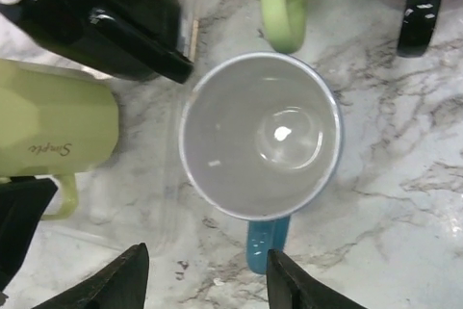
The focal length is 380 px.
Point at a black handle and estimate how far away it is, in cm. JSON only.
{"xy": [422, 10], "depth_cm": 17.3}
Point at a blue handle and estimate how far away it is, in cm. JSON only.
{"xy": [266, 235], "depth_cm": 20.9}
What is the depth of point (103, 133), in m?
0.290
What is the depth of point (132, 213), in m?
0.339
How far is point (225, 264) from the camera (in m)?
0.316
